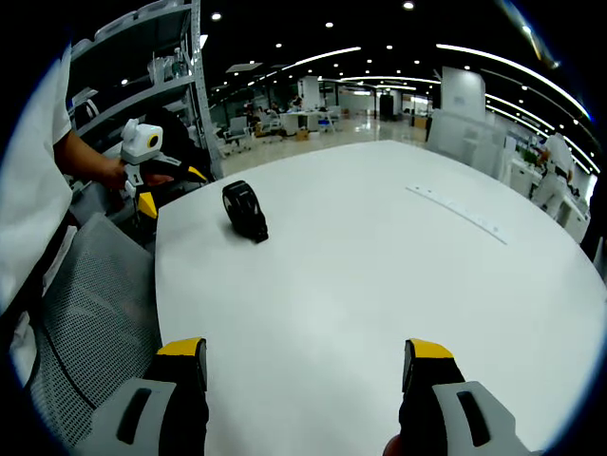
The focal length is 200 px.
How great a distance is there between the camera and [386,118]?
5046mm

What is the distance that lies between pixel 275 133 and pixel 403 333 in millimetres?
5300

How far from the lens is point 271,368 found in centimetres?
15.8

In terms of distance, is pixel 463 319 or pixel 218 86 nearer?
pixel 463 319

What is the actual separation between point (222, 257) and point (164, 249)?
0.547 feet

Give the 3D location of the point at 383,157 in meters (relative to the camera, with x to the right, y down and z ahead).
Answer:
(0.289, -0.263, 0.664)

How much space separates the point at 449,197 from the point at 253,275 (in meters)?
0.47

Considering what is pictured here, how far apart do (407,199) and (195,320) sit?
45.3 cm

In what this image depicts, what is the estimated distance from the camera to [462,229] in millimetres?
289

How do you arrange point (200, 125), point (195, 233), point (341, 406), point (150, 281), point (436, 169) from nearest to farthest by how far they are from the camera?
point (341, 406)
point (150, 281)
point (195, 233)
point (436, 169)
point (200, 125)

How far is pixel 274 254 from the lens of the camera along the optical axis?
0.31 m

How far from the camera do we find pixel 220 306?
231mm

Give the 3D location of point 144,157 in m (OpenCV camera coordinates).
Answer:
(-0.285, -0.133, 0.263)

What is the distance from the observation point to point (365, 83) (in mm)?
4886

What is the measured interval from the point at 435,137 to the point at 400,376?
1.16m

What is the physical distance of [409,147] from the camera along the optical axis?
31.12 inches

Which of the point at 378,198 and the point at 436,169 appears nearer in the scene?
the point at 378,198

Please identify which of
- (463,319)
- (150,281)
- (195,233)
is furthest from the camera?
(195,233)

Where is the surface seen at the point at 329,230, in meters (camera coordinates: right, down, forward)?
(0.043, 0.004, 0.338)

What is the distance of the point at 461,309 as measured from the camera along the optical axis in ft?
0.57

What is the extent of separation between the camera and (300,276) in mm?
260

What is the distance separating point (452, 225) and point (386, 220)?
0.446 feet
